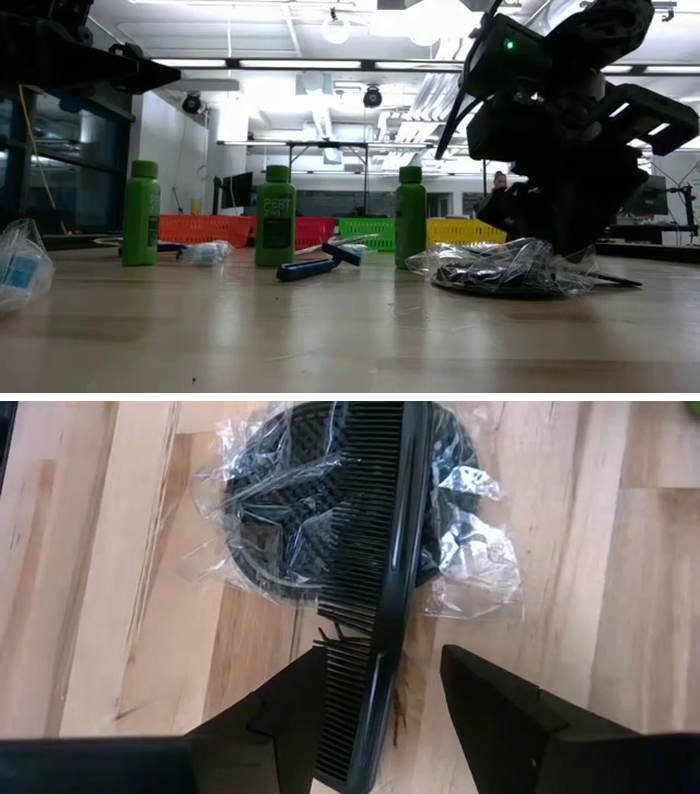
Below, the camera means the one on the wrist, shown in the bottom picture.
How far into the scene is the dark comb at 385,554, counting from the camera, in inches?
4.2 inches.
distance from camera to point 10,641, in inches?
7.8 inches.
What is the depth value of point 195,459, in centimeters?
16.2 centimeters.
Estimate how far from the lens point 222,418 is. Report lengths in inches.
6.2 inches.
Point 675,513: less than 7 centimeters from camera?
No.
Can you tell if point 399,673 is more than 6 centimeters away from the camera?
Yes.
